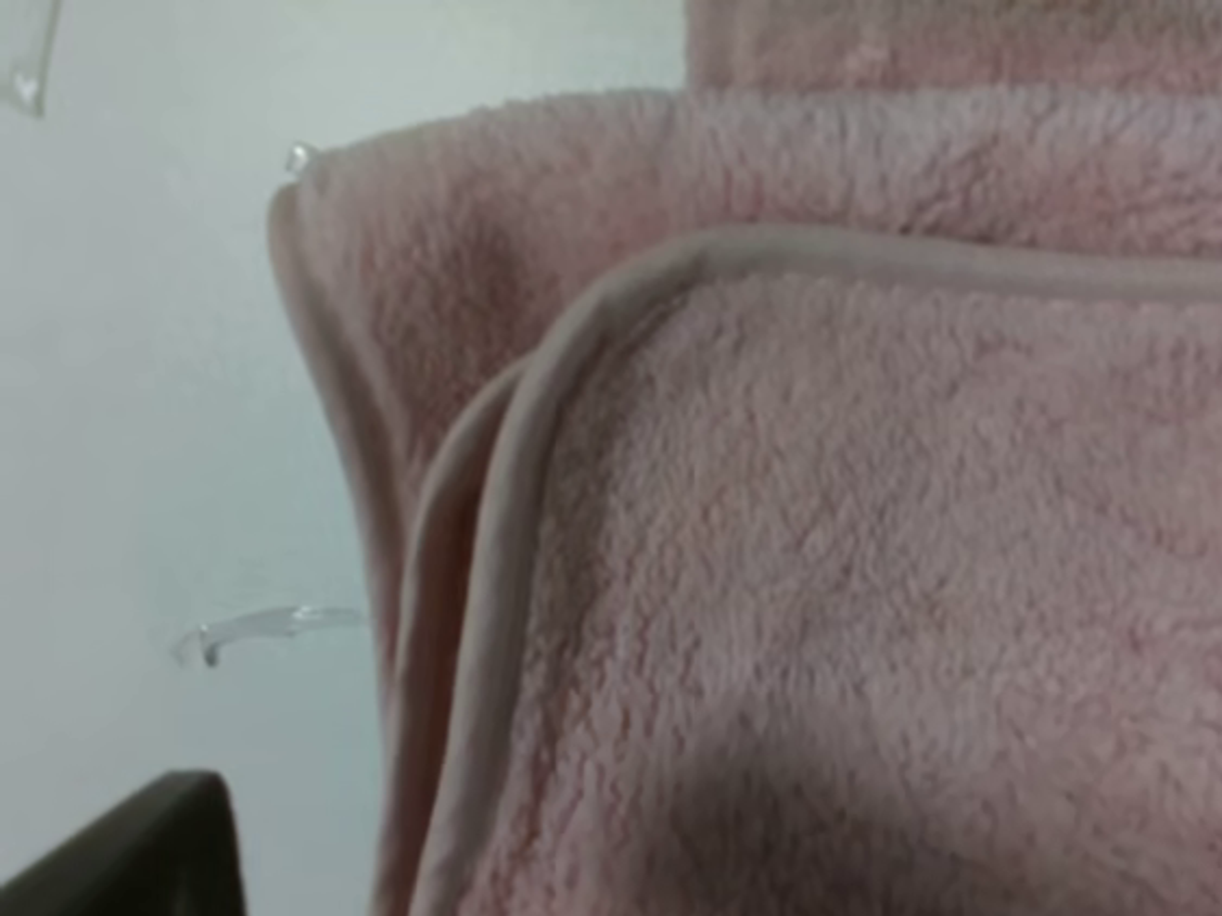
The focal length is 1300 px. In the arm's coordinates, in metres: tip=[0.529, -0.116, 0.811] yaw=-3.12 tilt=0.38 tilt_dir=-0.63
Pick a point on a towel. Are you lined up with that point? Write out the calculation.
Towel: pixel (869, 608)
Going straight down, the gripper lands at: (845, 710)
Gap right in the image ~ 0.002 m
Gap up in the image ~ 0.012 m
Image right, in the arm's axes = (cos(yaw), sin(yaw)) = (cos(-3.12), sin(-3.12)) = (-1.000, -0.022)
Image up, in the arm's axes = (-sin(yaw), cos(yaw)) = (0.022, -1.000)
Move = gap right * image right + gap up * image up = 0.002 * (-1.000, -0.022) + 0.012 * (0.022, -1.000) = (-0.002, -0.012) m
New position = tip + move = (0.529, -0.116) + (-0.002, -0.012) = (0.527, -0.128) m
Length of the move = sqrt((-0.002)**2 + (-0.012)**2) = 0.012 m
Lined up (within 0.02 m)? 0.012 < 0.02, so yes
